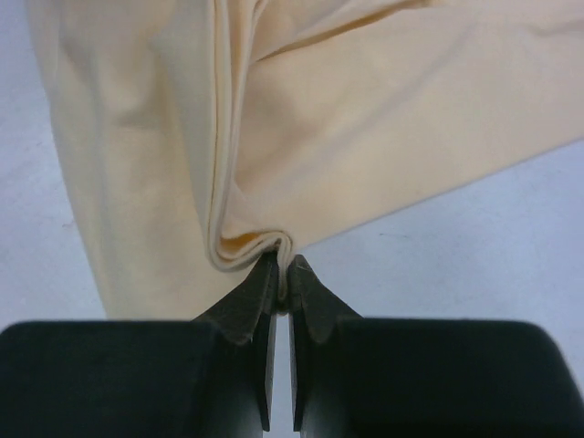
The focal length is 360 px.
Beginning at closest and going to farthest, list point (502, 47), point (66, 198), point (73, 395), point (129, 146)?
1. point (73, 395)
2. point (129, 146)
3. point (66, 198)
4. point (502, 47)

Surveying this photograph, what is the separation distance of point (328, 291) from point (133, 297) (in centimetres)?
15.8

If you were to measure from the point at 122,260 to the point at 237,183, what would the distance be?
8.4 centimetres

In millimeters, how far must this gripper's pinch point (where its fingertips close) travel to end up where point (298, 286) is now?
46

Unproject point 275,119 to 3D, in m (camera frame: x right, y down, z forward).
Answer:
(-0.010, -0.063, 0.233)

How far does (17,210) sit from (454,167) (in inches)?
11.40

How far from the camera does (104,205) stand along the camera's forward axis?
21.1cm

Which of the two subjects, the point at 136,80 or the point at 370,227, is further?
the point at 370,227

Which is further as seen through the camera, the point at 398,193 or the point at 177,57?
the point at 398,193

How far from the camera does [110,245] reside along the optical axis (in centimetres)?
21.5

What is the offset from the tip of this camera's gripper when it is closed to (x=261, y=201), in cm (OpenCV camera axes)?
(-1.6, -2.9, 8.2)

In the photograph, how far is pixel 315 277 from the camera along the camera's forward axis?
114mm

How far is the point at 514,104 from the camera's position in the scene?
25.2 centimetres

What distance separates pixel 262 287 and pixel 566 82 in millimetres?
282

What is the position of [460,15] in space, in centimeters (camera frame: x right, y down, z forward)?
(11.6, -13.8, 24.2)

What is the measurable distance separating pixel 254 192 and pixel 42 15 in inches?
6.17

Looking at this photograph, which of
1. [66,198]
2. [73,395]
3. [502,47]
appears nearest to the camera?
[73,395]

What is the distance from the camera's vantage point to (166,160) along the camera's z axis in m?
0.20

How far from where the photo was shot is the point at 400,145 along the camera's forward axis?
0.24 metres

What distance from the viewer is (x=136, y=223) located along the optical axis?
0.21 meters

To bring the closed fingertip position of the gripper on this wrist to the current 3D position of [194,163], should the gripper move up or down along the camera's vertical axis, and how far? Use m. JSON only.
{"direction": "up", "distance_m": 0.048}

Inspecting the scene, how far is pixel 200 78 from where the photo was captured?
0.18m

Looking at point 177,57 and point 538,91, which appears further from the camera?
point 538,91

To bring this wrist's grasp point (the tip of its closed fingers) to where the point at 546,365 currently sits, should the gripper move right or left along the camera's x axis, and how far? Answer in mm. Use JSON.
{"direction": "right", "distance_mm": 25}

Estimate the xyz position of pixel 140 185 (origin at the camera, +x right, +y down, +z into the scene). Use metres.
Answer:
(-0.085, -0.018, 0.205)

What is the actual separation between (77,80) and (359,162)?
175 millimetres

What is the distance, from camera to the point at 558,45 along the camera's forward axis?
25.3cm
